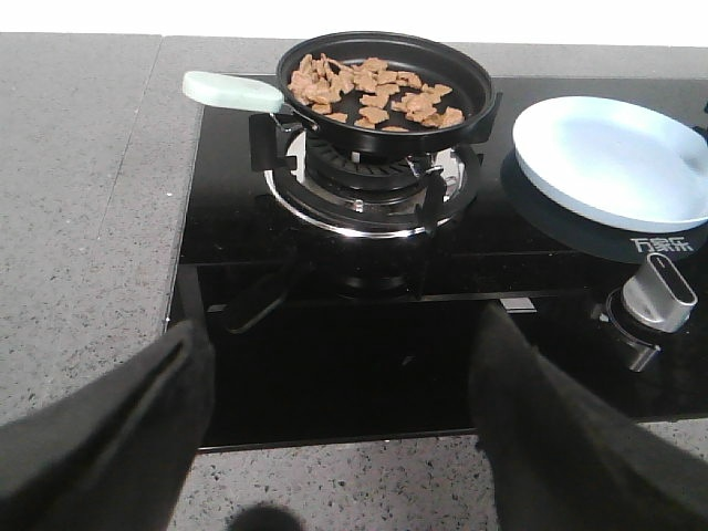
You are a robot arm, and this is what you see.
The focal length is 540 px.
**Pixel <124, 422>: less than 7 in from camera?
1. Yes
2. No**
1

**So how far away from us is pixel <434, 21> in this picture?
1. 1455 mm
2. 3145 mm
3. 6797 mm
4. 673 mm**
4

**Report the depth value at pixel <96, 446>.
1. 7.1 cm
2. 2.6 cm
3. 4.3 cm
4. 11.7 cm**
1

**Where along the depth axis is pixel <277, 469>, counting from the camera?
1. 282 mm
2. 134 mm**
1

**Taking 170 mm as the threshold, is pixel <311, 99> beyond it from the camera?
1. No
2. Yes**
2

